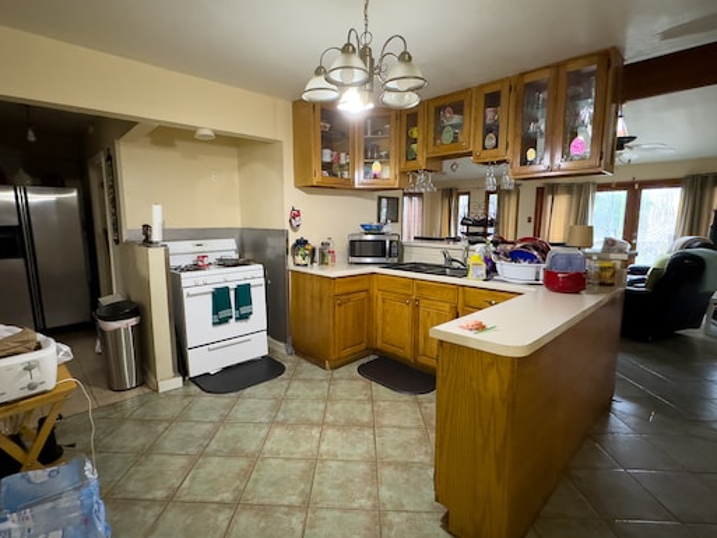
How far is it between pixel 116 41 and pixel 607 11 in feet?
8.66

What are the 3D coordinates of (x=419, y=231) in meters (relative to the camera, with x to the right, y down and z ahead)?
(1.33, -0.83, 7.91)

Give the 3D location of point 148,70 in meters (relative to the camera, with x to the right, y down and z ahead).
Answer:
(-1.42, -1.34, 2.29)

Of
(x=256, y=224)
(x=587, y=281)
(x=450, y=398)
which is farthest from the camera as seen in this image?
(x=256, y=224)

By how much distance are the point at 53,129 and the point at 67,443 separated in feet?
12.2

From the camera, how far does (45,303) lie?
3.56 meters

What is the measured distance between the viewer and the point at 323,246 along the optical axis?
10.6ft

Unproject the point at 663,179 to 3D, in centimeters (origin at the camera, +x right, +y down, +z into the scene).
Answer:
(502, -148, 613)

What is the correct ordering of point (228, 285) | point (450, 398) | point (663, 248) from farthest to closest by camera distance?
point (663, 248)
point (228, 285)
point (450, 398)

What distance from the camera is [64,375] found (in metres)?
1.58

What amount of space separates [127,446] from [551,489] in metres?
2.22

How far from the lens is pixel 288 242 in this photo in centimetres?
320

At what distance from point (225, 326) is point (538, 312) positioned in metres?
2.27

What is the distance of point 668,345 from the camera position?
381 centimetres

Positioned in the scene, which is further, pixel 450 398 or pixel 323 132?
pixel 323 132

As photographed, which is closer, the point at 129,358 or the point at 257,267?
the point at 129,358

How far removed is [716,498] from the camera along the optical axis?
172cm

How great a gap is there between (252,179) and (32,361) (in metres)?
2.48

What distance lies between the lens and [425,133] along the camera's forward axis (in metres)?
3.03

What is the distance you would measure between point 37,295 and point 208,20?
3484 mm

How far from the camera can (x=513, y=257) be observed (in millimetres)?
2459

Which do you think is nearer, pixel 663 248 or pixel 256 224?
pixel 256 224

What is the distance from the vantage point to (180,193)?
3.24 m
